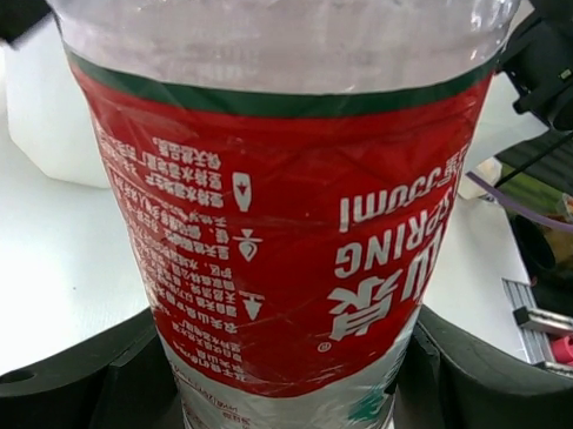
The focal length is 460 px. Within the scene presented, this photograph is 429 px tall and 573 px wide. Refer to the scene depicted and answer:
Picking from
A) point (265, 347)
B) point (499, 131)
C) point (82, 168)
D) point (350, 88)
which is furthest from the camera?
point (82, 168)

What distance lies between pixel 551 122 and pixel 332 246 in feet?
1.33

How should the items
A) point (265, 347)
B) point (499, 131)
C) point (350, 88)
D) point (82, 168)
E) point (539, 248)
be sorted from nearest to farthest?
point (350, 88), point (265, 347), point (499, 131), point (82, 168), point (539, 248)

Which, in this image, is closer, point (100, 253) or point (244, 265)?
point (244, 265)

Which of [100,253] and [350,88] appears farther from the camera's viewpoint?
[100,253]

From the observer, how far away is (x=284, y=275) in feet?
0.21

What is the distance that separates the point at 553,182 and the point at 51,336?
141.85 inches

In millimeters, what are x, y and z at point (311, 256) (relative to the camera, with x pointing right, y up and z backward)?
(3, -6, -61)

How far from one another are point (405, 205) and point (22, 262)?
1.610ft

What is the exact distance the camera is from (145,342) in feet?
0.31

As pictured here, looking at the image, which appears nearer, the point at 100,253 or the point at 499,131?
the point at 499,131

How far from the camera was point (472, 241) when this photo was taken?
909mm

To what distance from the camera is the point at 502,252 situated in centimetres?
95.1

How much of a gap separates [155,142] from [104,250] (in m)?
0.50

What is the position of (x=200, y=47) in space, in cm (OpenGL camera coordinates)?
(-0.9, 1.7, -4.9)

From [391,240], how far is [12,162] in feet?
1.82

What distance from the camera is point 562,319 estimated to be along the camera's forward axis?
0.88m

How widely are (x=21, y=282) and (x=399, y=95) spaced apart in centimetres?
48.8

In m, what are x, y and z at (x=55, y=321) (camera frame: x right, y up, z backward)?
(-0.221, -0.103, -0.448)

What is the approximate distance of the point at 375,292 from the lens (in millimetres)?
68

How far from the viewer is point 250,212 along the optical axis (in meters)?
0.06

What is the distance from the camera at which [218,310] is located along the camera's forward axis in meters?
0.07

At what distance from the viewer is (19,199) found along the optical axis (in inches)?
19.60
